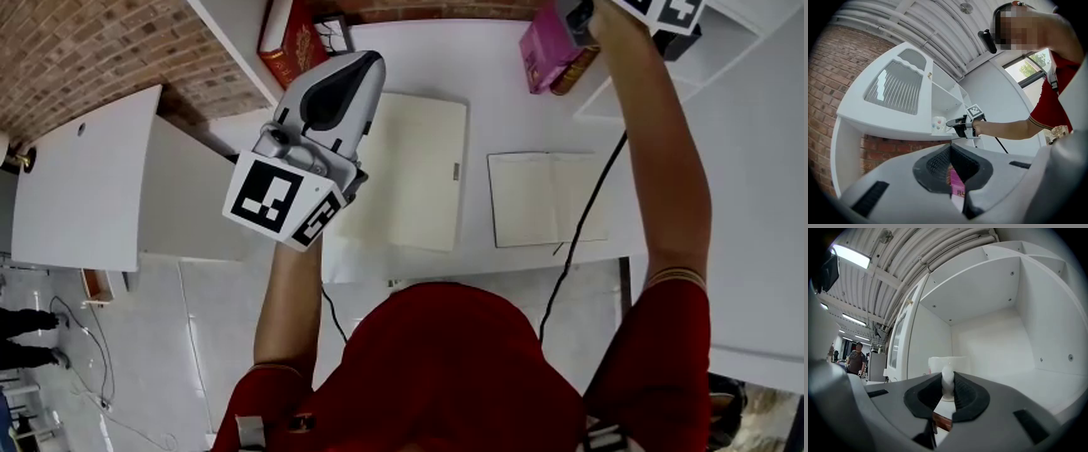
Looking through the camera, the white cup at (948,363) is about 12.3 cm away.
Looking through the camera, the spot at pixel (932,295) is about 21.6 cm away.
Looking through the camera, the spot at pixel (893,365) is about 23.2 cm away.
